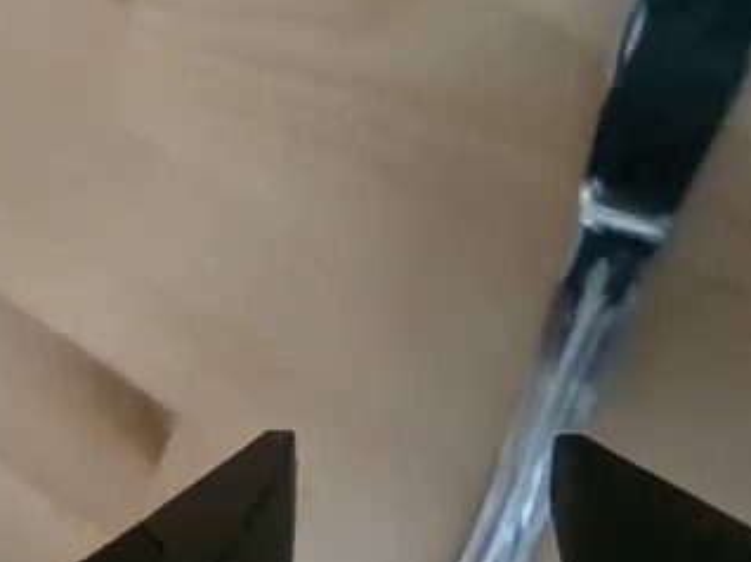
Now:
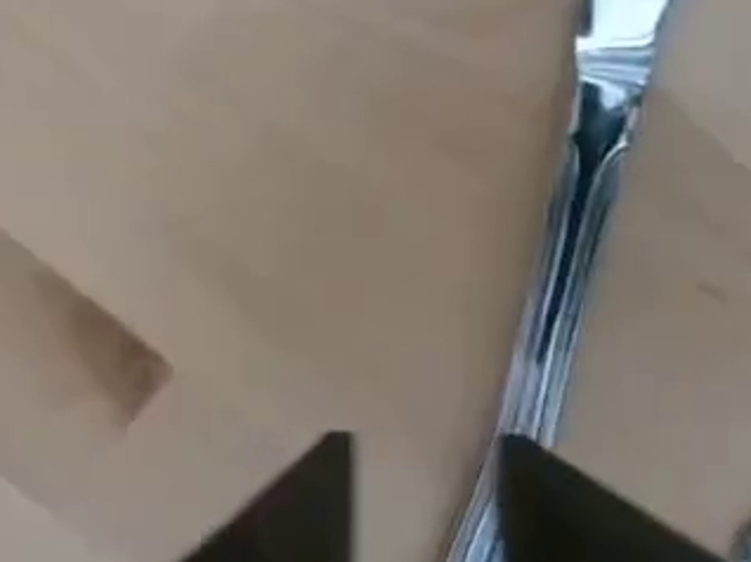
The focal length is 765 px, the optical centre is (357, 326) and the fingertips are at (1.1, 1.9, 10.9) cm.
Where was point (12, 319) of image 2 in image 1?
[46, 384]
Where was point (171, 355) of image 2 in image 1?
[177, 404]
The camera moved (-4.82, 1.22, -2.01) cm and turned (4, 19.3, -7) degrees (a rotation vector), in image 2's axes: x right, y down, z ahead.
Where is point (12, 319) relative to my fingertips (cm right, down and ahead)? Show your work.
Same point in image 1: (46, 384)
Lens distortion: small
Without the rotation = (46, 384) rotated by (-4, -19.3, 7) degrees = (-332, 392)
Disparity in x = -332 - 12 = -344 px
Pixels from centre = -332 - 357 = -689 px
Depth = (focal length · move right - pixels from centre · move ahead) / disparity = (765 · (-4.82) - (-689) · (-2.01)) / (-344) = (-3687.3 - 1384.89) / (-344) = -5072.19 / (-344) = 14.7 cm
Right of the camera = (x - centre x) · depth / focal length = (12 - 357) · 14.7 / 765 = -6.6 cm
Down from the camera = (y - centre y) · depth / focal length = (319 - 326) · 14.7 / 765 = -0.1 cm
Offset = (right, down, depth) - fingertips = (-6.6, -0.1, 14.7) - (1.1, 1.9, 10.9) = (-7.7, -2.0, 3.8) cm
Between the fingers? no
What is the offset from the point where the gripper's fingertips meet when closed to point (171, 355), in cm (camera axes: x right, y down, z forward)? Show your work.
Same point in image 1: (177, 404)
Lens distortion: small
Without the rotation = (177, 404) rotated by (-4, -19.3, 7) degrees = (-148, 431)
Disparity in x = -148 - 171 = -319 px
Pixels from centre = -148 - 357 = -505 px
Depth = (focal length · move right - pixels from centre · move ahead) / disparity = (765 · (-4.82) - (-505) · (-2.01)) / (-319) = (-3687.3 - 1015.05) / (-319) = -4702.35 / (-319) = 14.7 cm
Right of the camera = (x - centre x) · depth / focal length = (171 - 357) · 14.7 / 765 = -3.6 cm
Down from the camera = (y - centre y) · depth / focal length = (355 - 326) · 14.7 / 765 = 0.6 cm
Offset = (right, down, depth) - fingertips = (-3.6, 0.6, 14.7) - (1.1, 1.9, 10.9) = (-4.7, -1.3, 3.8) cm
Between the fingers? no
